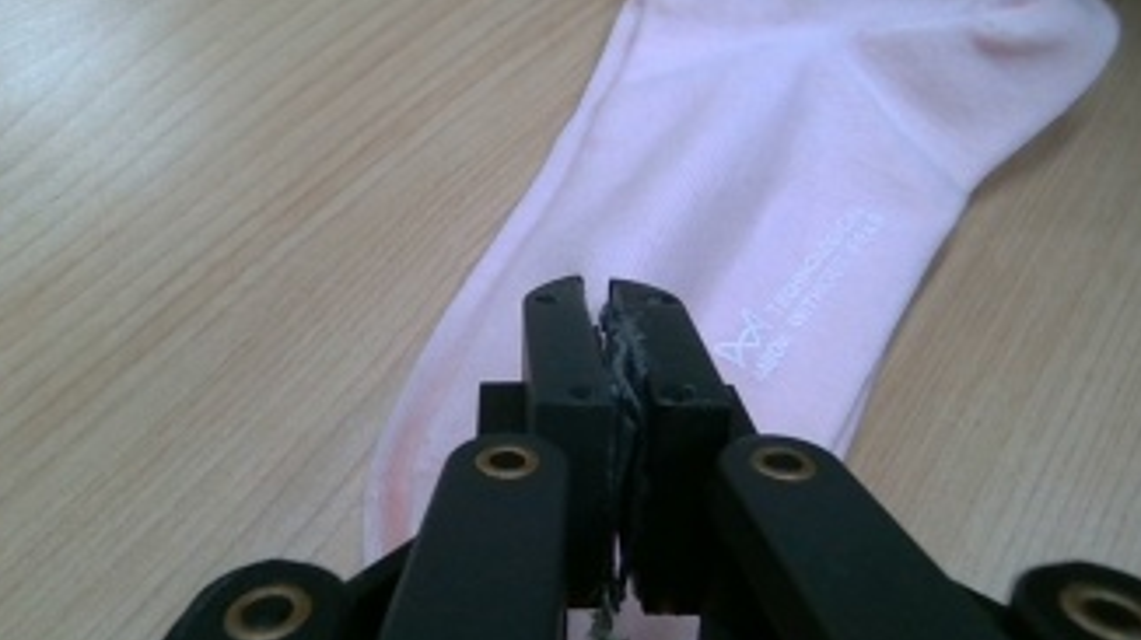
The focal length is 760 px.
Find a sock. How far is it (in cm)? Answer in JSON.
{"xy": [848, 50], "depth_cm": 17.1}
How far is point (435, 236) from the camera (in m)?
0.149
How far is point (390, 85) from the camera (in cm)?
16.7
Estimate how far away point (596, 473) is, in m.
0.080
